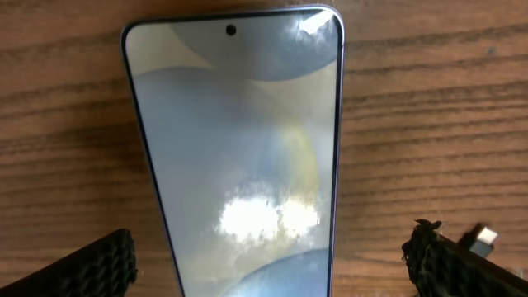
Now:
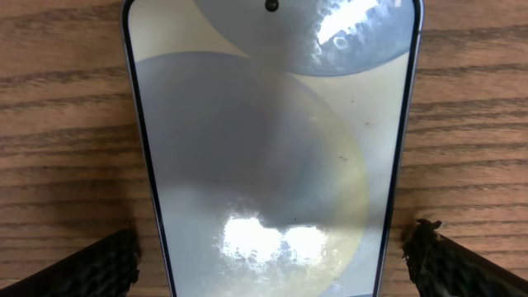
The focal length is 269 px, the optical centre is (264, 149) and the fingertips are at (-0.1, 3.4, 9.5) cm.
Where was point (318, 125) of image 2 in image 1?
[274, 120]
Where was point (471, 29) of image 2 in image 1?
[388, 39]
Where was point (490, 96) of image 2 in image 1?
[409, 89]
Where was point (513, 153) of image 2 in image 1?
[432, 133]
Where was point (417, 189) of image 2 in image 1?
[361, 164]
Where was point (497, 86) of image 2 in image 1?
[413, 81]
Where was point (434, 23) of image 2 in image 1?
[360, 35]
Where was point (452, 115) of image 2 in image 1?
[381, 105]
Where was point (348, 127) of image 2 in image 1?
[298, 118]
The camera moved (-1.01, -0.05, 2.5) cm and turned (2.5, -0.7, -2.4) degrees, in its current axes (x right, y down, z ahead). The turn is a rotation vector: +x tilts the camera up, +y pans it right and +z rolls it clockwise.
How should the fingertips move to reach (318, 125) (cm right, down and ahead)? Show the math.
Match in image 1: (274, 120)
Lens distortion: small
Without the rotation = (274, 120) rotated by (-2.5, 0.7, 2.4) degrees = (278, 132)
Parallax in x = 278 − 318 = -40 px
Pixels from centre = 278 − 264 = 14 px
Depth = (focal length × move right − pixels from centre × move ahead) / parallax = (269 × (-1.01) − 14 × 2.5) / (-40) = (-271.69 − 35) / (-40) = -306.69 / (-40) = 7.7 cm
Right of the camera = (x − centre x) × depth / focal length = (318 − 264) × 7.7 / 269 = 1.5 cm
Down from the camera = (y − centre y) × depth / focal length = (125 − 149) × 7.7 / 269 = -0.7 cm
Offset = (right, down, depth) − fingertips = (1.5, -0.7, 7.7) − (-0.1, 3.4, 9.5) = (1.6, -4.1, -1.8) cm
If I closed now, would that point be between the fingertips? no
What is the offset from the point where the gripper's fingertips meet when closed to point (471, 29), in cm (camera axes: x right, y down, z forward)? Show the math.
Match in image 1: (388, 39)
Lens distortion: small
Without the rotation = (388, 39) rotated by (-2.5, 0.7, 2.4) degrees = (394, 57)
Parallax in x = 394 − 471 = -77 px
Pixels from centre = 394 − 264 = 130 px
Depth = (focal length × move right − pixels from centre × move ahead) / parallax = (269 × (-1.01) − 130 × 2.5) / (-77) = (-271.69 − 325) / (-77) = -596.69 / (-77) = 7.7 cm
Right of the camera = (x − centre x) × depth / focal length = (471 − 264) × 7.7 / 269 = 5.9 cm
Down from the camera = (y − centre y) × depth / focal length = (29 − 149) × 7.7 / 269 = -3.4 cm
Offset = (right, down, depth) − fingertips = (5.9, -3.4, 7.7) − (-0.1, 3.4, 9.5) = (6.0, -6.8, -1.8) cm
If I closed now, would that point be between the fingertips? no
